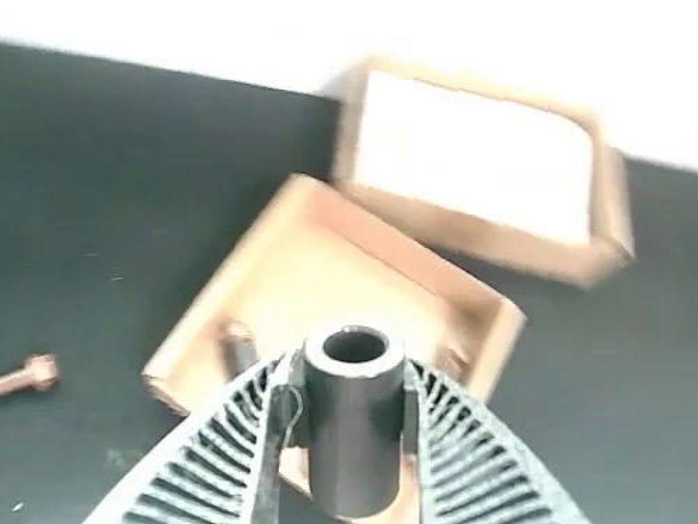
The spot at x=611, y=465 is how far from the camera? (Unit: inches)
I'd estimate 15.5 inches.

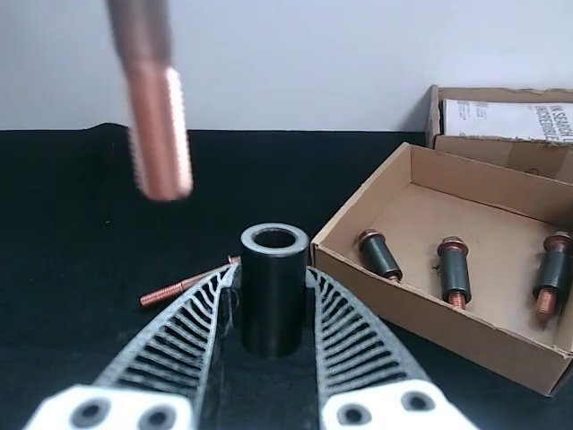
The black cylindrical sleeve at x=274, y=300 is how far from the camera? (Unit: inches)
I'd estimate 4.7 inches.

